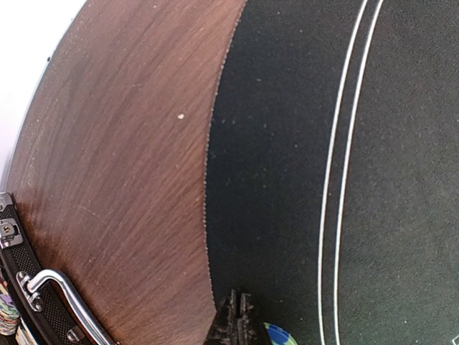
Question: How far are you from the teal chip located at (276, 336)? Measure from the fingertips. In centimeters, please. Format: JSON
Answer: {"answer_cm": 2.3}

